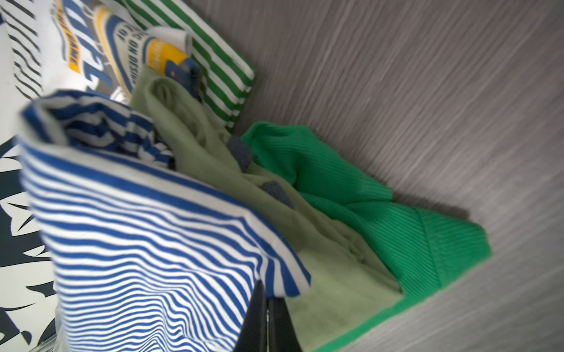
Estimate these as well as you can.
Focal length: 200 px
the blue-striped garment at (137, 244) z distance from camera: 95 mm.
